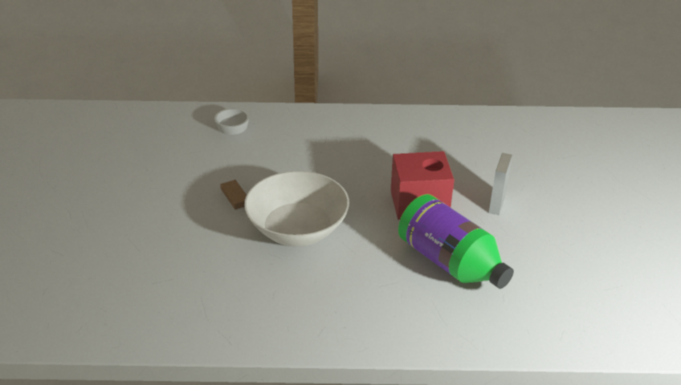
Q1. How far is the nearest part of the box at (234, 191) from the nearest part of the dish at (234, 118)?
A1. 13 cm.

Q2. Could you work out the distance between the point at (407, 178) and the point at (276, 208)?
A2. 19 cm.

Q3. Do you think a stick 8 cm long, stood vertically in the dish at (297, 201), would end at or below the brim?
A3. No.

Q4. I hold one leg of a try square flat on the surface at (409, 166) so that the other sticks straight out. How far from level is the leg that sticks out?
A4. 90 deg.

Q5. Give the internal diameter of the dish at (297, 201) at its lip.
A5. 13 cm.

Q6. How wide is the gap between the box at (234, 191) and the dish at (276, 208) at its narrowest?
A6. 2 cm.

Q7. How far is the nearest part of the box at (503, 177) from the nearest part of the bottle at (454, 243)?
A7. 8 cm.

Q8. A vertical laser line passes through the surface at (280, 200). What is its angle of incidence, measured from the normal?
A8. 51 deg.

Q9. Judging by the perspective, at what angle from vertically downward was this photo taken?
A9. 52 deg.

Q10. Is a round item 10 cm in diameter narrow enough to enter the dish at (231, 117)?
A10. No.

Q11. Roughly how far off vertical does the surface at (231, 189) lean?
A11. 89 deg.

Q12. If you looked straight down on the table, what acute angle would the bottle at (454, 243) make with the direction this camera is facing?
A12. 41 deg.

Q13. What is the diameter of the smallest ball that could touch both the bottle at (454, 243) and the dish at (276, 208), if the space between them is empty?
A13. 7 cm.

